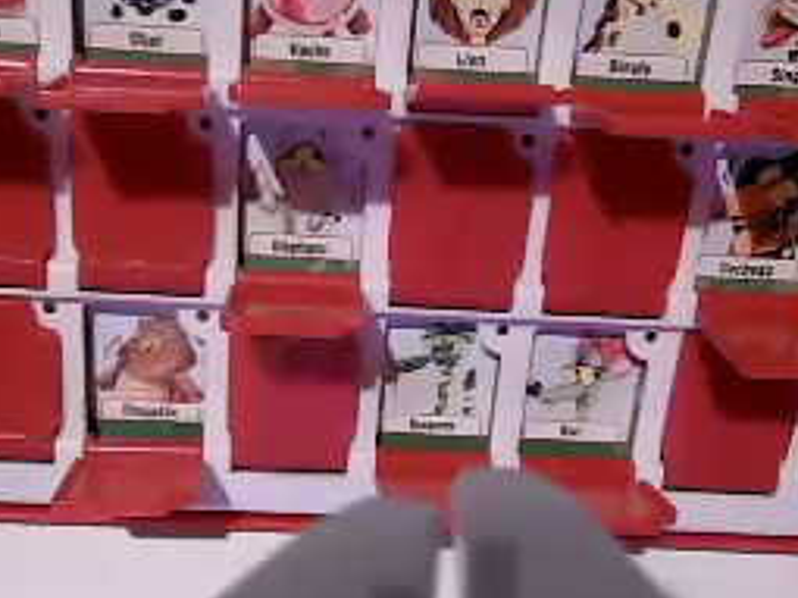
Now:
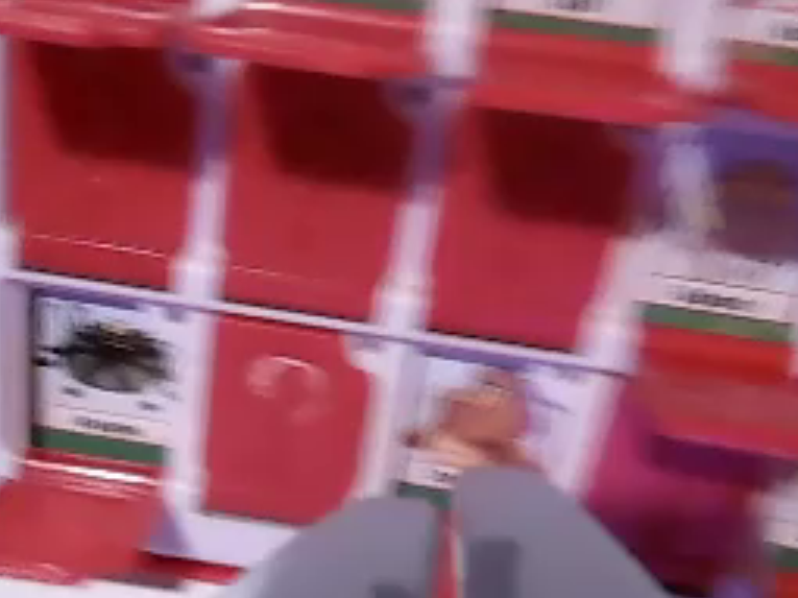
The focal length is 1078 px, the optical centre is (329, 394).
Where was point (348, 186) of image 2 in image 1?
[4, 185]
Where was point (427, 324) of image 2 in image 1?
[84, 285]
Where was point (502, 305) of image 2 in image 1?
[136, 264]
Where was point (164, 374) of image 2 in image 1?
out of view
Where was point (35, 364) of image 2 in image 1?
out of view
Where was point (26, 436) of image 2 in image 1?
out of view
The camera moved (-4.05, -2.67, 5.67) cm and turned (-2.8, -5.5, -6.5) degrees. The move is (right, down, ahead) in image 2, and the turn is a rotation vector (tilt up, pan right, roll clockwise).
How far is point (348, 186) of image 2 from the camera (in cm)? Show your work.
In image 1: (4, 185)
Lens distortion: small
Without the rotation = (4, 185) rotated by (2.8, 5.5, 6.5) degrees = (139, 106)
Parallax in x = 139 - 348 = -209 px
Pixels from centre = 139 - 329 = -190 px
Depth = (focal length * move right - pixels from centre * move ahead) / parallax = (1078 * (-4.05) - (-190) * 5.67) / (-209) = (-4365.9 - (-1077.3)) / (-209) = -3288.6 / (-209) = 15.7 cm
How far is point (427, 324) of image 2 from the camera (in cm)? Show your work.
In image 1: (84, 285)
Lens distortion: small
Without the rotation = (84, 285) rotated by (2.8, 5.5, 6.5) degrees = (206, 213)
Parallax in x = 206 - 427 = -221 px
Pixels from centre = 206 - 329 = -123 px
Depth = (focal length * move right - pixels from centre * move ahead) / parallax = (1078 * (-4.05) - (-123) * 5.67) / (-221) = (-4365.9 - (-697.41)) / (-221) = -3668.49 / (-221) = 16.6 cm
